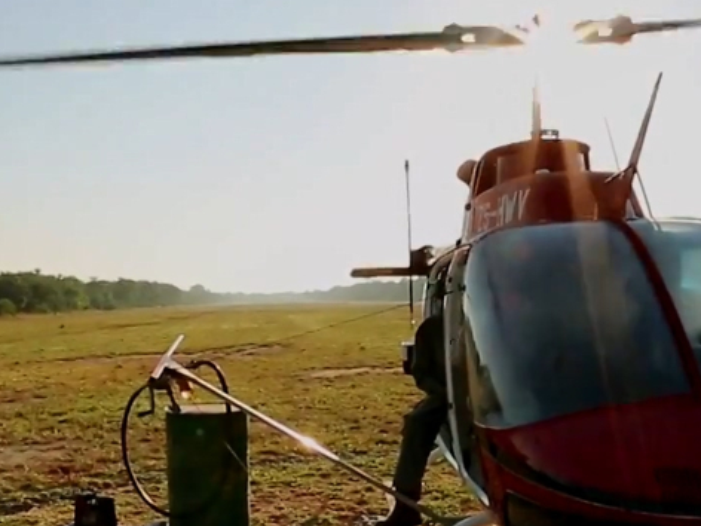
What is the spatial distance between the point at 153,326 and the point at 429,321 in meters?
54.4

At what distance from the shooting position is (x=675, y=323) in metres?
4.05

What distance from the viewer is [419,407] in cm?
611

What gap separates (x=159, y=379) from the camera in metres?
6.68

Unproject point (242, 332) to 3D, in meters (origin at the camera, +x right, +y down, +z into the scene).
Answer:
(-5.72, 3.69, 47.98)

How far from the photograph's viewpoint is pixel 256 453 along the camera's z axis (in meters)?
12.0

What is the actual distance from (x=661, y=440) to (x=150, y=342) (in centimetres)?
3775

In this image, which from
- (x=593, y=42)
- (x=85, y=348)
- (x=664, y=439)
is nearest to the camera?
(x=664, y=439)

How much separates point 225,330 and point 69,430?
118 ft

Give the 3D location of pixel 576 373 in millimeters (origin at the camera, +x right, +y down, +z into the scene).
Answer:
(980, 488, 4021)

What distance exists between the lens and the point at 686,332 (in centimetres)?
404

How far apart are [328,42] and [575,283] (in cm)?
233

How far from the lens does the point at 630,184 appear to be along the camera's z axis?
4.93 meters

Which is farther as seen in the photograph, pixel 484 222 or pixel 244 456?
pixel 244 456

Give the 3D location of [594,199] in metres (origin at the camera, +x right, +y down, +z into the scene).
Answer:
(1.32, -0.33, 5.09)

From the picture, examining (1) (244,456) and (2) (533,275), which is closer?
(2) (533,275)

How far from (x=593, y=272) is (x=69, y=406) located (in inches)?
574

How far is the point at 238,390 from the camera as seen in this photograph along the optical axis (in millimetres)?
19622

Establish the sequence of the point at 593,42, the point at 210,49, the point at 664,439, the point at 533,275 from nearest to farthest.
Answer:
the point at 664,439
the point at 533,275
the point at 210,49
the point at 593,42

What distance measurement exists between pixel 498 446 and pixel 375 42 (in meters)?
2.80

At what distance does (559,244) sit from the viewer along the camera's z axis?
4.47 meters

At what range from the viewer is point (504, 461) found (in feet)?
13.4

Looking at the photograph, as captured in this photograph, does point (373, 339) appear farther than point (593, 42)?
Yes
